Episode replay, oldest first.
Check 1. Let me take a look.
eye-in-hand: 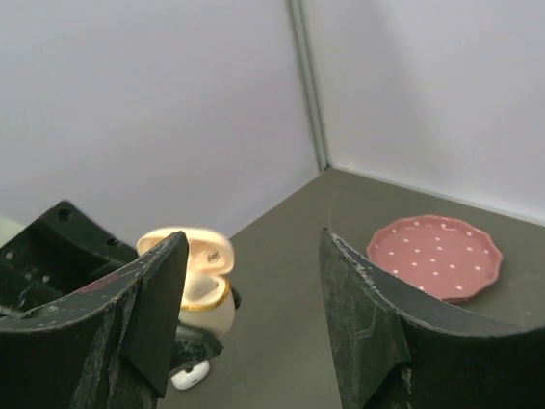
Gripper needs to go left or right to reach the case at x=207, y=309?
Left

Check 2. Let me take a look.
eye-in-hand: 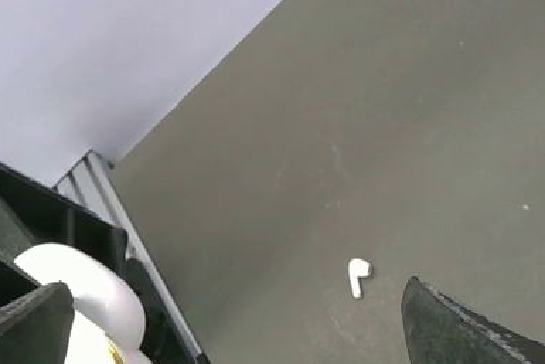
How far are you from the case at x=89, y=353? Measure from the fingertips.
About 47 millimeters

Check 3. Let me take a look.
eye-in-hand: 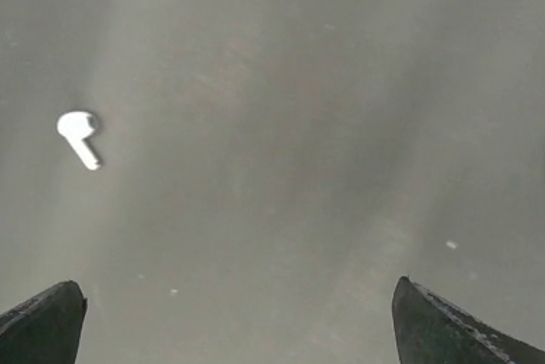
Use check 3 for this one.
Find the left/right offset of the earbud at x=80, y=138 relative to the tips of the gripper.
Left 88 millimeters

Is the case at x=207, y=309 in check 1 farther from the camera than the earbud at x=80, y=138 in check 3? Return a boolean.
False

